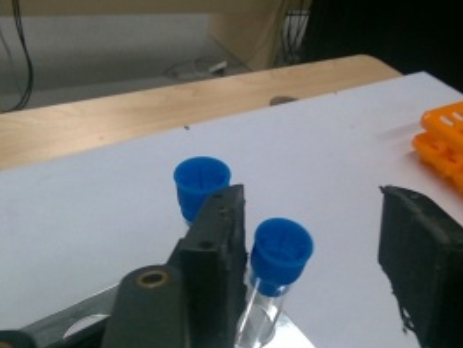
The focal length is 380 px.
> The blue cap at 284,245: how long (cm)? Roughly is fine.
2 centimeters.
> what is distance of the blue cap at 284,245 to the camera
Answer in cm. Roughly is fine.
9 centimeters.
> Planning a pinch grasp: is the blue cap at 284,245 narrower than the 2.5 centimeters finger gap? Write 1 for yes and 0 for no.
1
